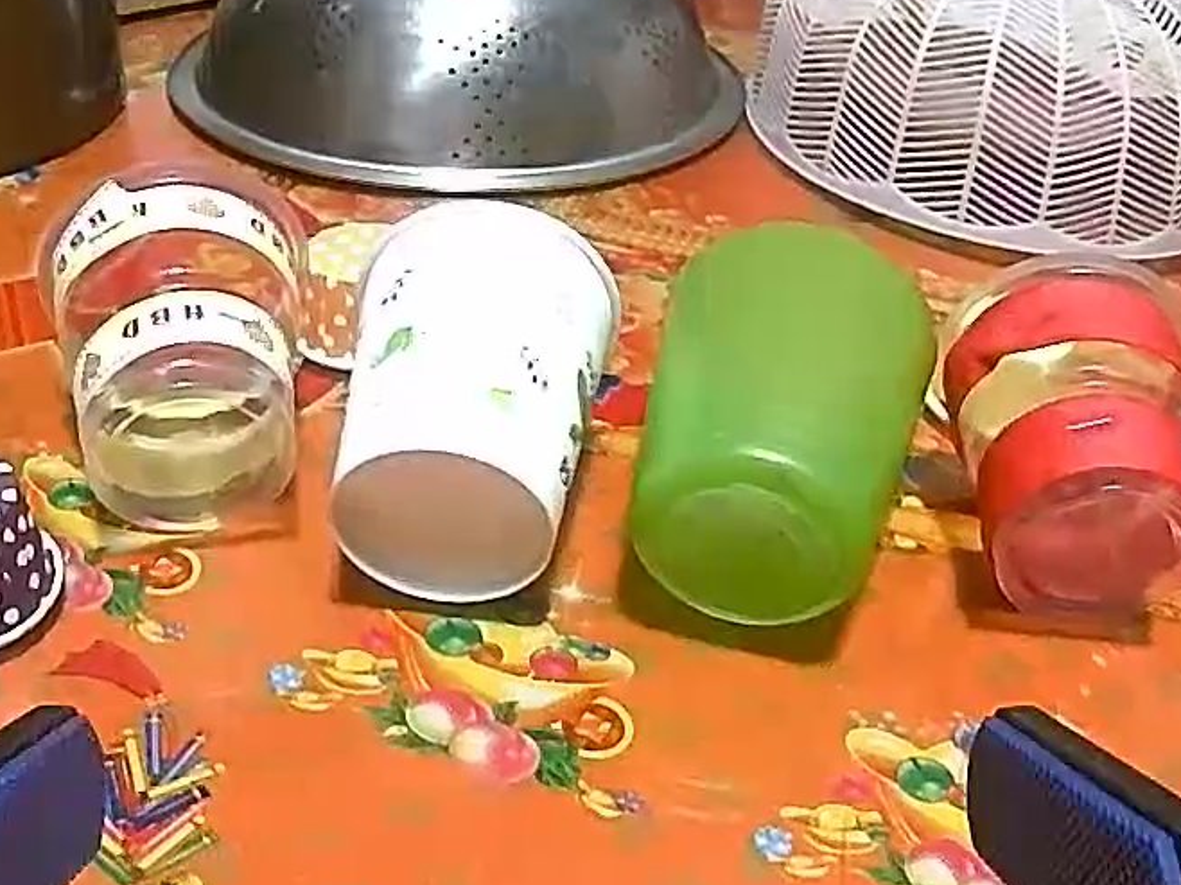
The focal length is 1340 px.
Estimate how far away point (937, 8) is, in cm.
47.0
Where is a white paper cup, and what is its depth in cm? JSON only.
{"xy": [472, 426], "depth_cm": 28.9}
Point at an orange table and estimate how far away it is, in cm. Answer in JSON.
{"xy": [715, 848], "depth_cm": 26.8}
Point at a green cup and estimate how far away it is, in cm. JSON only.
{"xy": [778, 426], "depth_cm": 29.3}
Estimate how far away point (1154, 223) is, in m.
0.47
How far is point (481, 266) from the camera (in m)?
0.32
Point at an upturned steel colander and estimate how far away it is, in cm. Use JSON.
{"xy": [463, 40], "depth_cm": 50.4}
